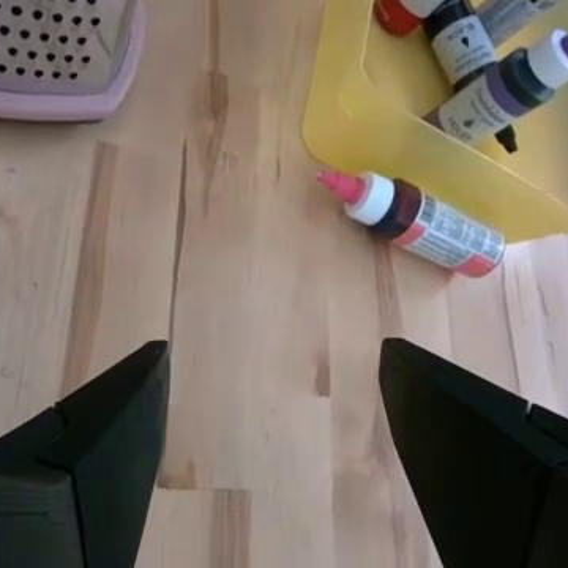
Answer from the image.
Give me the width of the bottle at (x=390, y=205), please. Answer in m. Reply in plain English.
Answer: That'd be about 0.029 meters.
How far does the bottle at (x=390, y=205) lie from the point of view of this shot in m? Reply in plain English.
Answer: The depth is 0.281 meters.
